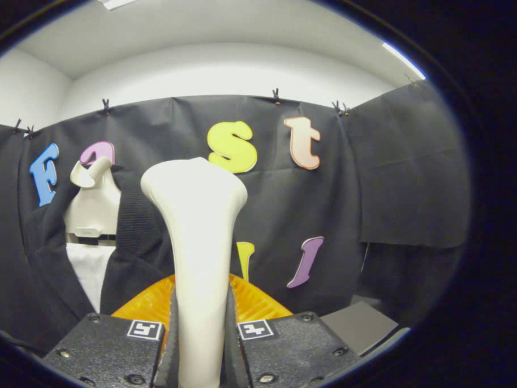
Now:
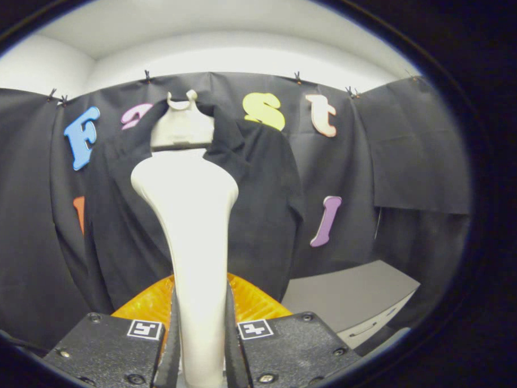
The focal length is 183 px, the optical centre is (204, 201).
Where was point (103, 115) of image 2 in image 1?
[63, 153]
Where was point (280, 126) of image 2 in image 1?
[251, 163]
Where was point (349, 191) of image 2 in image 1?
[333, 227]
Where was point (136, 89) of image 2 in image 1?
[94, 122]
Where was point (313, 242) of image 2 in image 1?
[290, 284]
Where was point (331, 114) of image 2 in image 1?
[314, 140]
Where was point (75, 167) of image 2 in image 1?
[40, 208]
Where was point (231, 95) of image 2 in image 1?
[194, 127]
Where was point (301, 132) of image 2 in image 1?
[277, 168]
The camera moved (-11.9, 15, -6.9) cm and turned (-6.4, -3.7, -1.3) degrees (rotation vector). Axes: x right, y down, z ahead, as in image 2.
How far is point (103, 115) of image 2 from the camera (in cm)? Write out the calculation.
Same point in image 1: (63, 153)
Lens distortion: too large to triangulate
Estimated depth ≈ 73.6 cm
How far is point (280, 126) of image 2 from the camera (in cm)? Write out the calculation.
Same point in image 1: (251, 163)
Lens distortion: too large to triangulate
Estimated depth ≈ 72.5 cm
